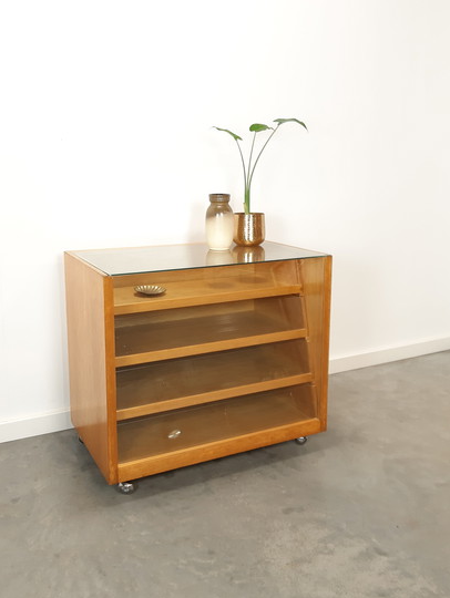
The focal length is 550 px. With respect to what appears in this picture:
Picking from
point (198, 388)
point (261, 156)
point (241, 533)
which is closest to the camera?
point (241, 533)

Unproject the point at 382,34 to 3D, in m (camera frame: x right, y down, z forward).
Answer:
(0.90, -1.51, 3.12)

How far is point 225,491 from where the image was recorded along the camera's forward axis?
84.5 inches

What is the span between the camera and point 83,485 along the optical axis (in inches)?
84.8

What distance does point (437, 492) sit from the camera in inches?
85.5

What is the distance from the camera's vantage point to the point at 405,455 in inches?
95.9

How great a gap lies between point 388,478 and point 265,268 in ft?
3.18

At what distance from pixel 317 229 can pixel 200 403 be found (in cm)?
132

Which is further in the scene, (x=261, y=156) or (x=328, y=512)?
(x=261, y=156)

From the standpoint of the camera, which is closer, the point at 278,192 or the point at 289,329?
the point at 289,329

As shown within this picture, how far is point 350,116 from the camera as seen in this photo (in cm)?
311

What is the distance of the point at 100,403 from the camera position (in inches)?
80.7

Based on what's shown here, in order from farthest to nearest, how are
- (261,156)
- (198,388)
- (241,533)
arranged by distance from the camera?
(261,156), (198,388), (241,533)

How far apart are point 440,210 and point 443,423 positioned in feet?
4.98

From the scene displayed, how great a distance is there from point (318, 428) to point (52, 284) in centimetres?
134

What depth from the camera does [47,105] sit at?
7.57ft

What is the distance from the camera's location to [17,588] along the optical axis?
5.39 ft

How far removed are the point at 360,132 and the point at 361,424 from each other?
1.63 metres

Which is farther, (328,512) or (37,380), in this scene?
(37,380)

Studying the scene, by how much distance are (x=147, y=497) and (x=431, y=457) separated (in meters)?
1.21

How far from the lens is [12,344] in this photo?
8.02 ft

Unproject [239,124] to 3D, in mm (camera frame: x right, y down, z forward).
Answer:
(76, -884, 2769)

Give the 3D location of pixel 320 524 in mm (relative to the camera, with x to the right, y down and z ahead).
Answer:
(330, 775, 1963)
